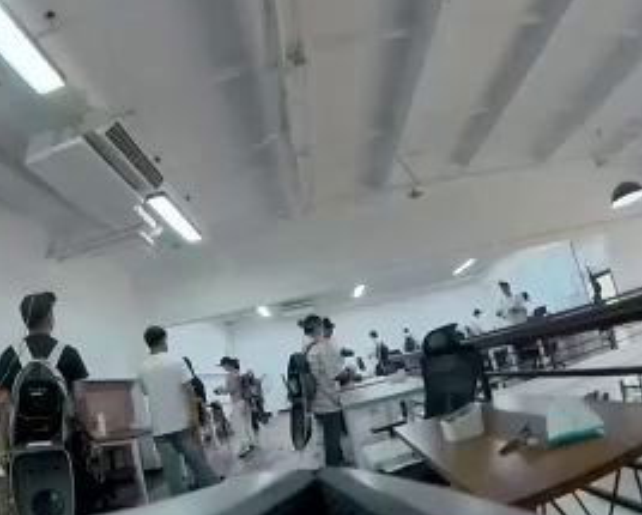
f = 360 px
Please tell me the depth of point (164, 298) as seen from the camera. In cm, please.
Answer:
around 500.9 cm
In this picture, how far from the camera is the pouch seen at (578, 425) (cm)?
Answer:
around 72.7 cm
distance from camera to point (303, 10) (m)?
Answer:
around 2.516 m
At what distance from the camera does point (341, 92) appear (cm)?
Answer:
around 350.4 cm
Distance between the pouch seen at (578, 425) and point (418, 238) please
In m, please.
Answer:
around 4.760 m
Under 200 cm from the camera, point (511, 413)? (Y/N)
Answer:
Y
